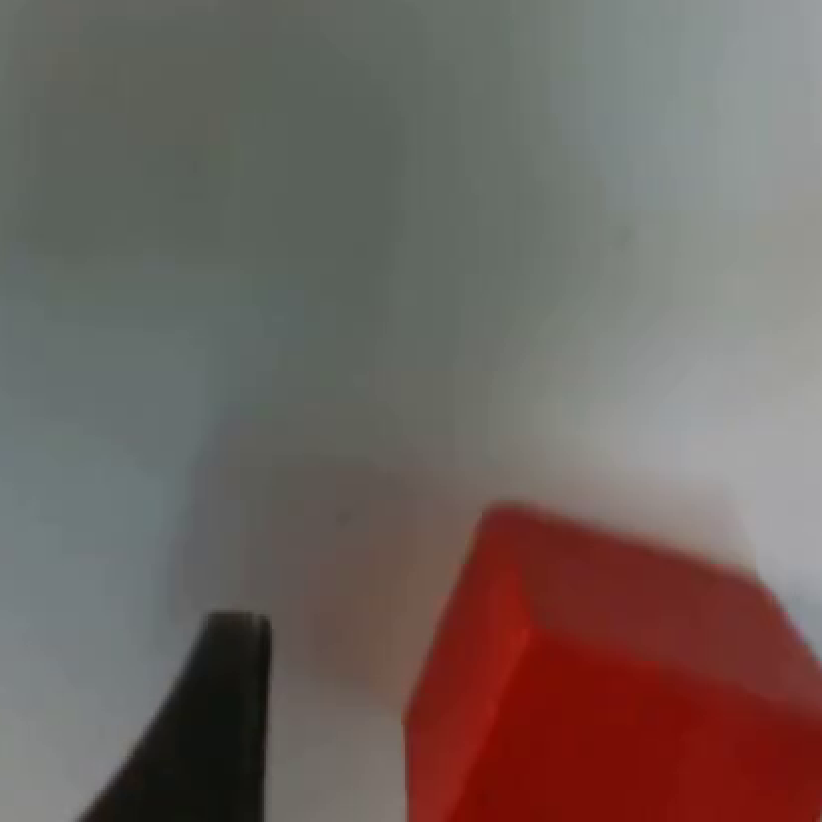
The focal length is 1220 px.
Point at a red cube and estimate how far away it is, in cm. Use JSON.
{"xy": [625, 679], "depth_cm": 16.6}
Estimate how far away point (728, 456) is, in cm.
21.0
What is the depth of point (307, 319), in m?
0.213
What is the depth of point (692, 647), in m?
0.175
